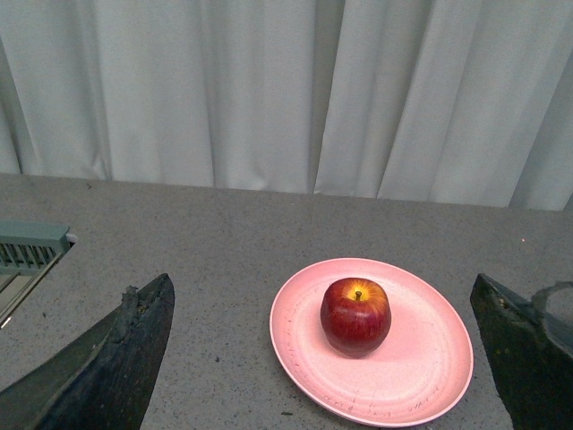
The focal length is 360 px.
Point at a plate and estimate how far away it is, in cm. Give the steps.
Position in the image: (414, 378)
Opposite edges: (277, 295), (465, 389)
Size in the image = sqrt((465 - 277)^2 + (389 - 295)^2) = 210 px
Actual size: about 22.2 cm
Distance = focal length * actual size / size in the image = 360 * 22.2 / 210 = 38.1 cm
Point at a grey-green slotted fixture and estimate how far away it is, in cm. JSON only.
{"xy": [32, 246], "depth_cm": 56.4}
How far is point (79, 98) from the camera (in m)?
0.643
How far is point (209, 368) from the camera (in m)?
0.380
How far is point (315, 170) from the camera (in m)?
0.695
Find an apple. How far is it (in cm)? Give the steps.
Position in the image: (354, 308)
Opposite edges: (355, 278), (355, 356)
Size in the image = 356 - 278 = 78 px
Actual size: about 8.3 cm
Distance = focal length * actual size / size in the image = 360 * 8.3 / 78 = 38.3 cm
